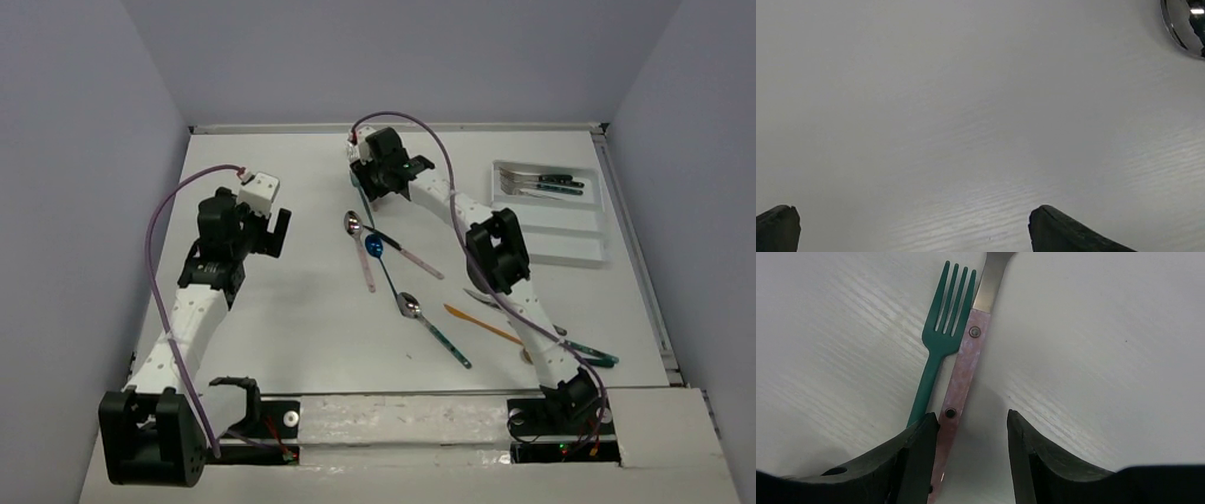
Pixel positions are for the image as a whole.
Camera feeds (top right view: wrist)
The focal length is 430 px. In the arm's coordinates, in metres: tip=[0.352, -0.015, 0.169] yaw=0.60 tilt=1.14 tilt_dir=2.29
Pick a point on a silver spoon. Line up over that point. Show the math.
Silver spoon: at (1201, 10)
Spot straight below the gripper: (980, 239)
Error right in the image ≈ 0.148 m
Error up in the image ≈ 0.134 m
Image right, in the arm's axes = (cos(yaw), sin(yaw)) = (cos(0.60), sin(0.60)) = (0.825, 0.565)
Image up, in the arm's axes = (-sin(yaw), cos(yaw)) = (-0.565, 0.825)
Move = error right × image right + error up × image up = 0.148 × (0.825, 0.565) + 0.134 × (-0.565, 0.825) = (0.046, 0.194) m
New position = tip + move = (0.352, -0.015) + (0.046, 0.194) = (0.398, 0.179) m
Length of the move = √(0.046² + 0.194²) = 0.199 m
Lined up to begin with (within 0.02 m)? 0.199 ≥ 0.02, so no
